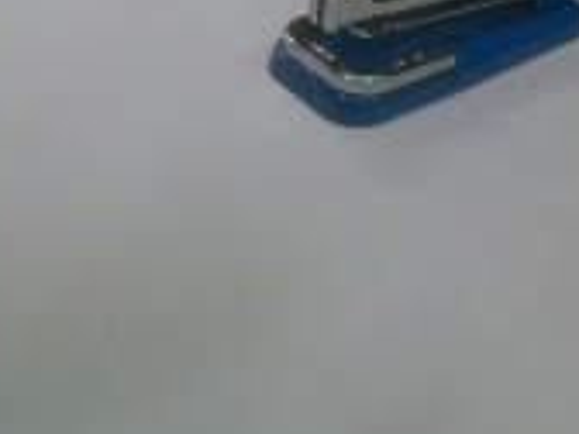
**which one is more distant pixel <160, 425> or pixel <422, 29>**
Pixel <422, 29>, by depth.

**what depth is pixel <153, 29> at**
I'd estimate 0.305 m.

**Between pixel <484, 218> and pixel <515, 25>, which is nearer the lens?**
That's pixel <484, 218>.

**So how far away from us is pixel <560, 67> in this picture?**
The depth is 0.293 m.

